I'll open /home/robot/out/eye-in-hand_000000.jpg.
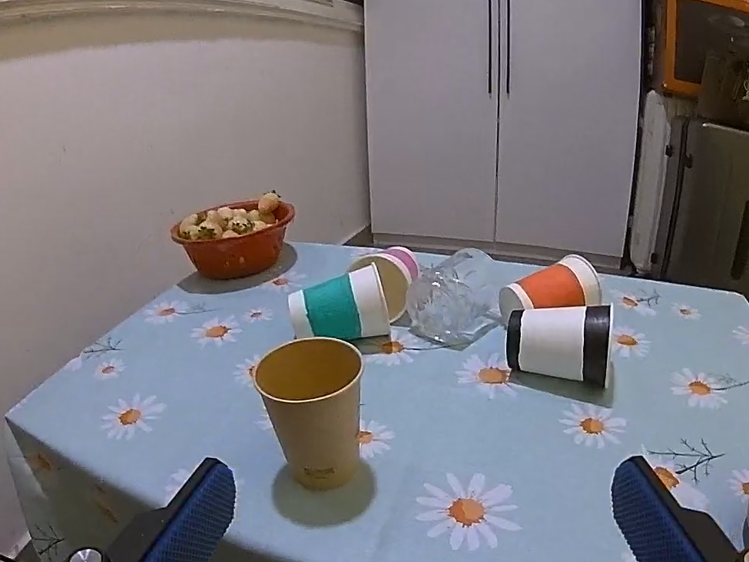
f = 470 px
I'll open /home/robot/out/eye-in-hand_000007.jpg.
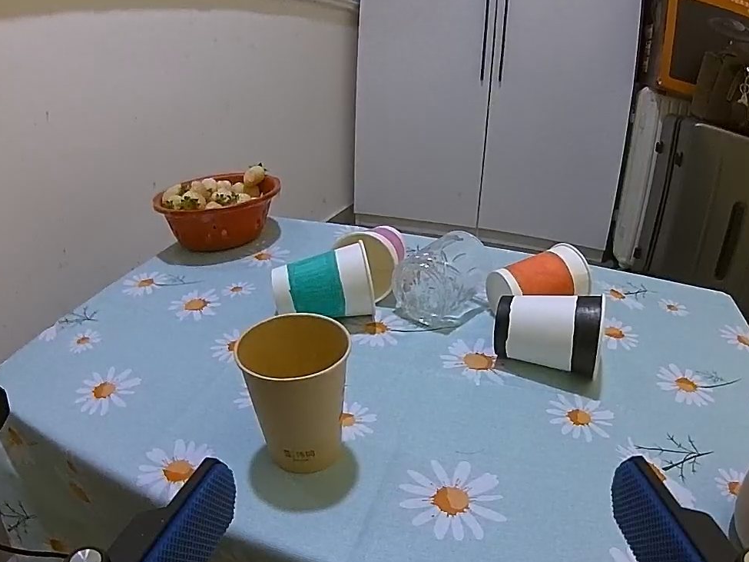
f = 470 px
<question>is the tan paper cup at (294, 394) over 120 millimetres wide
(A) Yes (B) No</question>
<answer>B</answer>
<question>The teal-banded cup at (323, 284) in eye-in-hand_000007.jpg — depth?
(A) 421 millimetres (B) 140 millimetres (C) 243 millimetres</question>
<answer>A</answer>
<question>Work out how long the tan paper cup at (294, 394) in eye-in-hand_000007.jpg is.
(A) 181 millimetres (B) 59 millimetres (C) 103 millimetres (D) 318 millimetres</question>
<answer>C</answer>
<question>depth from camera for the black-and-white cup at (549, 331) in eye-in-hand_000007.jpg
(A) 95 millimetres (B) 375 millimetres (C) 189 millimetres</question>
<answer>B</answer>
